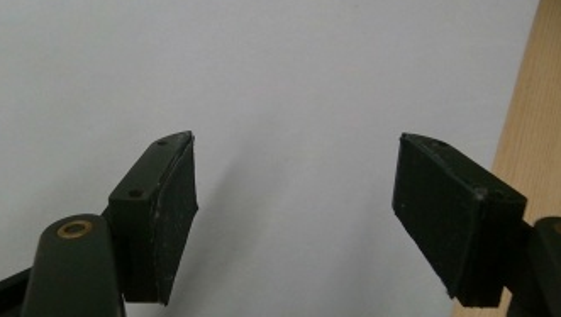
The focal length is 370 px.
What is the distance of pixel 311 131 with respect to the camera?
0.166m

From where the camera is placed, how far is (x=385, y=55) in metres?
0.190

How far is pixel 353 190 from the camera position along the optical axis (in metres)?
0.161

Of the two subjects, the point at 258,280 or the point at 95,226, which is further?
the point at 258,280

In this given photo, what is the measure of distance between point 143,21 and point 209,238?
102 millimetres

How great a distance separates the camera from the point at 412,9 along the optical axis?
20.6cm

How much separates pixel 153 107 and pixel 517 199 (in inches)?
5.08

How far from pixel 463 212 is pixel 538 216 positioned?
0.159m

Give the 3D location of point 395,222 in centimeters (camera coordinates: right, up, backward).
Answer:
(4.9, -2.8, -16.1)

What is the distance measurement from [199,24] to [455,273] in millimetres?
146

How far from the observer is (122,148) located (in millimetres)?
142

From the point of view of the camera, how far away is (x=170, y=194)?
80 mm

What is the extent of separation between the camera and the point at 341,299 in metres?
0.145

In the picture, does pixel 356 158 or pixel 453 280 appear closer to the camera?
pixel 453 280

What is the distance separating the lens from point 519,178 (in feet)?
0.678

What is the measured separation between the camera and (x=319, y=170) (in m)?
0.160

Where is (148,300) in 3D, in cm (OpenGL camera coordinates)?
(-2.7, -2.9, -7.3)

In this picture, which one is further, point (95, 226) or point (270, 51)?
point (270, 51)

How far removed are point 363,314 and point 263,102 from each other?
96 mm

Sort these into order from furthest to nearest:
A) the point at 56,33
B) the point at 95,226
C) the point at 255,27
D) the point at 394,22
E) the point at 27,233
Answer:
1. the point at 394,22
2. the point at 255,27
3. the point at 56,33
4. the point at 27,233
5. the point at 95,226

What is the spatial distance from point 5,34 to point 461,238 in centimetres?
17.9

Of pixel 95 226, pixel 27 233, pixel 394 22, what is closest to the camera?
pixel 95 226

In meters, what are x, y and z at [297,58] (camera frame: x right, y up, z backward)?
(0.008, 0.048, -0.177)
